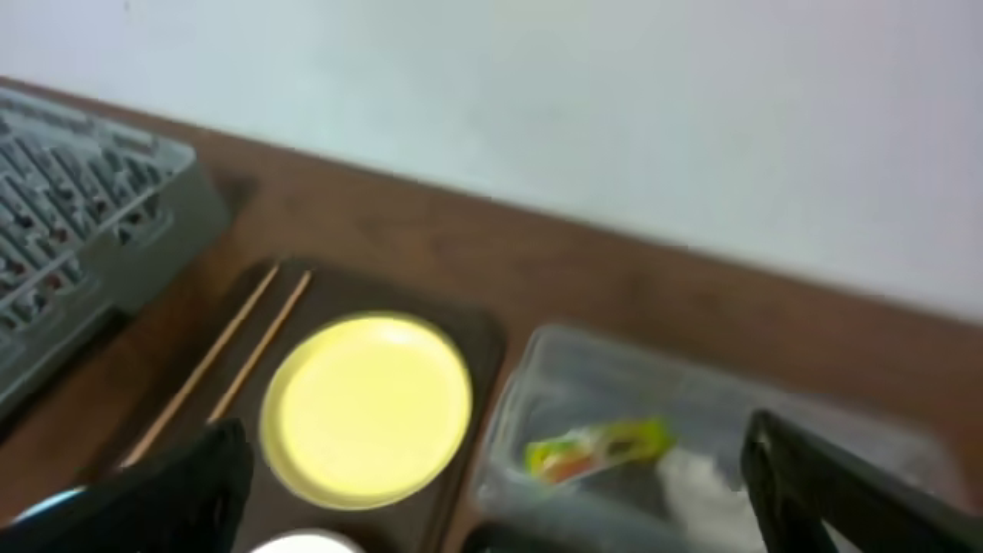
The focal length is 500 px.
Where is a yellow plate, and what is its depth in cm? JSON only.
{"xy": [366, 401], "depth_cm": 47.3}
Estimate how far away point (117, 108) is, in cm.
77.4
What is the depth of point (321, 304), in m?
0.543
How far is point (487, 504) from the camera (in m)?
0.418
